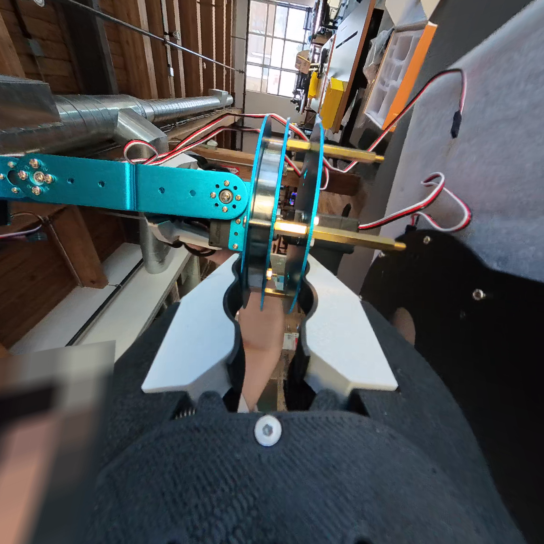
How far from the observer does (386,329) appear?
8.0 cm

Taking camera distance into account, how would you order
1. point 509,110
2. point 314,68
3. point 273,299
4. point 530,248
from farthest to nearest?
1. point 314,68
2. point 273,299
3. point 509,110
4. point 530,248

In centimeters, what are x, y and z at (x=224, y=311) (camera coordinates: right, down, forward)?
(-1.8, 1.5, 8.8)

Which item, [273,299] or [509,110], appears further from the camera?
[273,299]

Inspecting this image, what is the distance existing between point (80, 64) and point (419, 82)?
3645mm

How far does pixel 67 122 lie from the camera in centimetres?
169.8

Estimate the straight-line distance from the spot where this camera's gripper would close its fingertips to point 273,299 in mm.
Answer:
248

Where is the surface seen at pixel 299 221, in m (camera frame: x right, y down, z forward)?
(0.014, -0.025, 0.112)

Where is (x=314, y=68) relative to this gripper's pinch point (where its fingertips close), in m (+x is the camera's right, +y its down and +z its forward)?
(0.653, -3.115, 3.359)

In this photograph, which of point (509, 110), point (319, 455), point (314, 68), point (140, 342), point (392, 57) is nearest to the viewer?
point (319, 455)

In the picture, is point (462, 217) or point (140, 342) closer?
point (140, 342)

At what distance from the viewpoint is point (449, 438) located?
0.171ft

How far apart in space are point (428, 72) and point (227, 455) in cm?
31.1

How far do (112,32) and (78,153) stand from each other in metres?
2.055

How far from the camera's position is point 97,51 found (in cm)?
233.0

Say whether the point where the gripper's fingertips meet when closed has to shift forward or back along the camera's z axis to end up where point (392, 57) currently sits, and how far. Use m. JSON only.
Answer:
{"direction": "forward", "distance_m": 0.785}

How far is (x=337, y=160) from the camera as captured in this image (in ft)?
10.827

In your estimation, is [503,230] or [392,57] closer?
[503,230]

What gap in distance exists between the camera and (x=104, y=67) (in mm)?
2399

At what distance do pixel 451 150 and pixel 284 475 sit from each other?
0.689 feet

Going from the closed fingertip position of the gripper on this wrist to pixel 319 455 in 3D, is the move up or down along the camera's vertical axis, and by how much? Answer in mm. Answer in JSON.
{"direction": "down", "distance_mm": 50}

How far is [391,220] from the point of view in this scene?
0.165m

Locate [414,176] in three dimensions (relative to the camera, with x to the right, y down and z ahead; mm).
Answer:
(124, -82, 197)

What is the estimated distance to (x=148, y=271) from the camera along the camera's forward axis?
126.84 inches

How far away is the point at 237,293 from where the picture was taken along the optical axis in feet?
0.350

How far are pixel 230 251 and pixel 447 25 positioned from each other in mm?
274

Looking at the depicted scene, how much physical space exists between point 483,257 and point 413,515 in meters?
0.134
